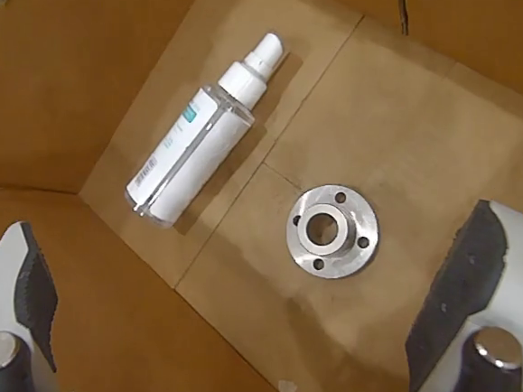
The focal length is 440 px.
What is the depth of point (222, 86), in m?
0.263
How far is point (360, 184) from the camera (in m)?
0.258
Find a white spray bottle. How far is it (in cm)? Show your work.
Pixel: (209, 142)
Edges: (141, 215), (279, 38)
Size in the image = √((279 - 141)² + (215 - 38)²) = 224 px
True size ≈ 13.8 cm
Distance = focal length × true size / size in the image = 440 × 13.8 / 224 = 27.1 cm
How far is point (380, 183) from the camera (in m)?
0.253
